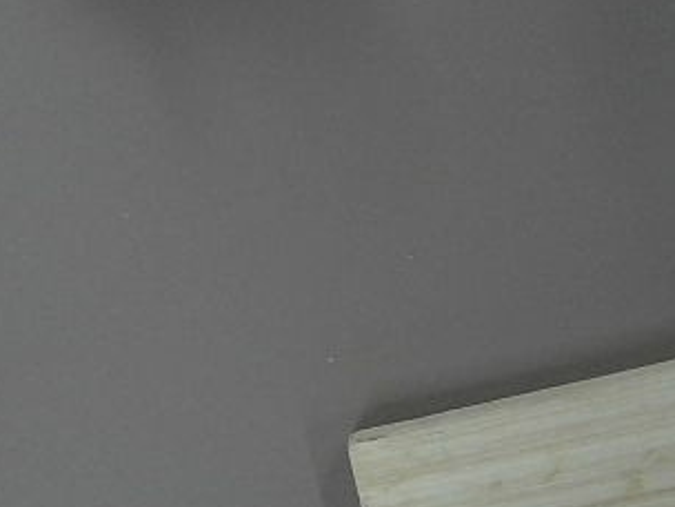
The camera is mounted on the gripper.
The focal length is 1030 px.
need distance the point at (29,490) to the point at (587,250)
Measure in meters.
0.211 m
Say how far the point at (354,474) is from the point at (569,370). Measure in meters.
0.081 m
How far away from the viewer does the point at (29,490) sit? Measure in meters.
0.359 m
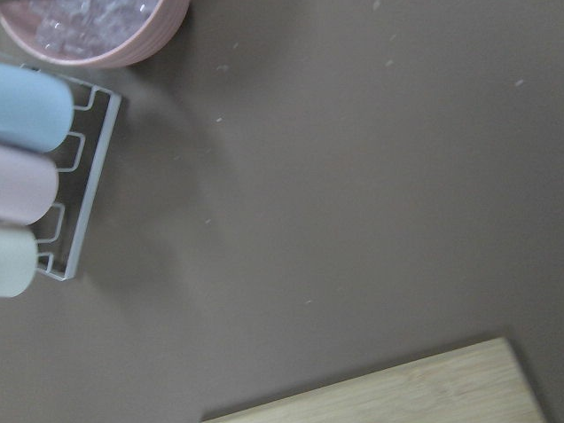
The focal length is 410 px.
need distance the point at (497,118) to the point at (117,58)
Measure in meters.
0.339 m
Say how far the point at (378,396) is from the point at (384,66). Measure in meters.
0.310 m
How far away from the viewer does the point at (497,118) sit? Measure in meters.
0.364 m
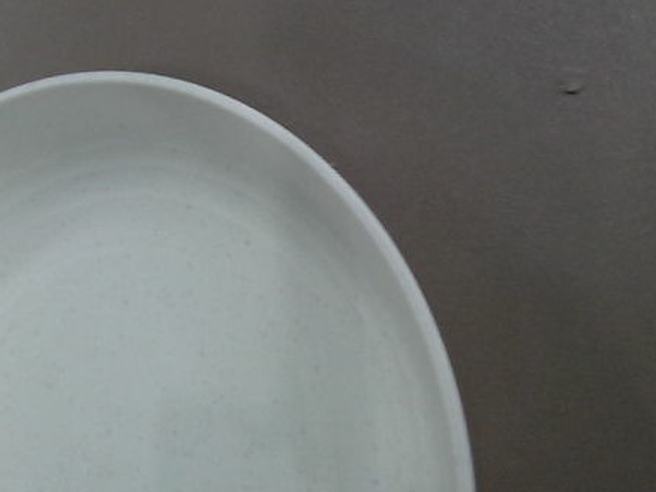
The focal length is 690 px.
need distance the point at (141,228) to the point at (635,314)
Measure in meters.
0.128 m
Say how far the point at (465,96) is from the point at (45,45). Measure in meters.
0.134 m
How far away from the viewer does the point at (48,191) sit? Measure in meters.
0.203 m
